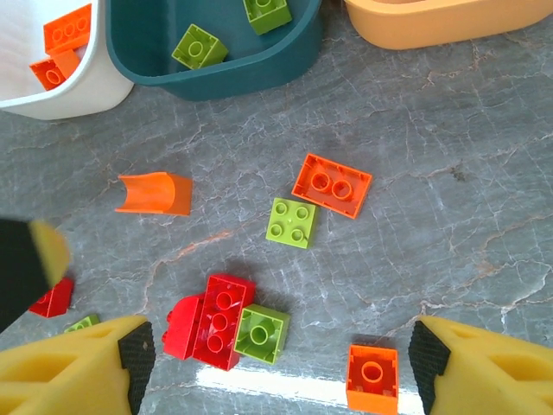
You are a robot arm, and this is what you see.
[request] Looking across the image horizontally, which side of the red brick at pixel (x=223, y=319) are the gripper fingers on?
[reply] Right.
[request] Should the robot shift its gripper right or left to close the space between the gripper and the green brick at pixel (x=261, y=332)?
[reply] Left.
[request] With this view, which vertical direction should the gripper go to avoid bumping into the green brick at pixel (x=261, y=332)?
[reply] Up.
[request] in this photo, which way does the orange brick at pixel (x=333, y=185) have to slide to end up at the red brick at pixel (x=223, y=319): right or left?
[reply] Left.
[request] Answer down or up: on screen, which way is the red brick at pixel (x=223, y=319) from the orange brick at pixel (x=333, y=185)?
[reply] Down.
